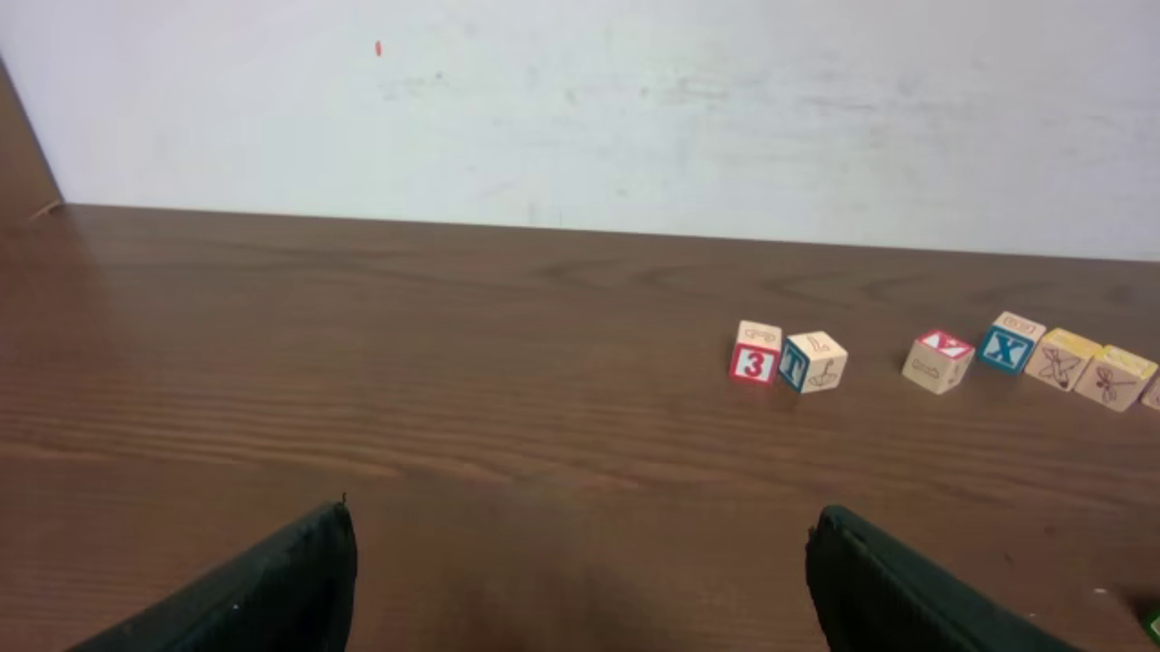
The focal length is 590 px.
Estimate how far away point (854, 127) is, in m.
0.549
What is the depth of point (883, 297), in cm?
52.3
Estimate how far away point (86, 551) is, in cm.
27.4
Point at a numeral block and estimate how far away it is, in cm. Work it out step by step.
Pixel: (939, 355)
Endpoints: (924, 388), (950, 336)
Size in pixels = √((950 - 924)² + (388 - 336)²) = 58 px
Actual size ≈ 4.0 cm
Distance = focal length · actual size / size in pixels = 590 · 4.0 / 58 = 40.7 cm
